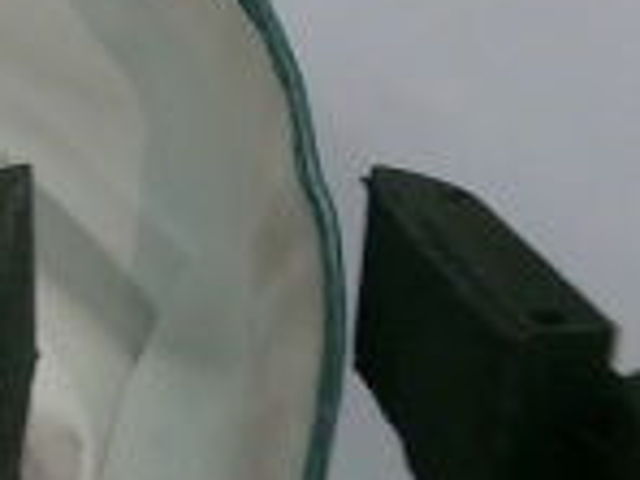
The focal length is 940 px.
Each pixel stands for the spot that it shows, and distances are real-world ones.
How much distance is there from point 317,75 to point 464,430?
0.256 metres

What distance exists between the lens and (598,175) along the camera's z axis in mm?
336

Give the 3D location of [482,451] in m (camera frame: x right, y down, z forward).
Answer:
(0.012, 0.017, 0.080)

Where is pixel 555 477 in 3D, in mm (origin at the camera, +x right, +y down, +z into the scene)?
(17, 18, 79)

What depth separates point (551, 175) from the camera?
1.084ft

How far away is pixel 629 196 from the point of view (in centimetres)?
33.4

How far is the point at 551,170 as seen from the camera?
0.331 meters

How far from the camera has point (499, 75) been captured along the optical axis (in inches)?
13.69

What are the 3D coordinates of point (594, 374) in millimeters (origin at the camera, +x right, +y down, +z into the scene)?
(20, 10, 77)

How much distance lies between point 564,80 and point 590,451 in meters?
0.292

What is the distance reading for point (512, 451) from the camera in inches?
3.05

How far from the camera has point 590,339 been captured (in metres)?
0.076

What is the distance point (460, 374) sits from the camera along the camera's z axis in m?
0.083

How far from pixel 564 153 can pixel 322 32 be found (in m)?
0.091

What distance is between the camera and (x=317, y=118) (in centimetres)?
31.8

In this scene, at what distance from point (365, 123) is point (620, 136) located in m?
0.089
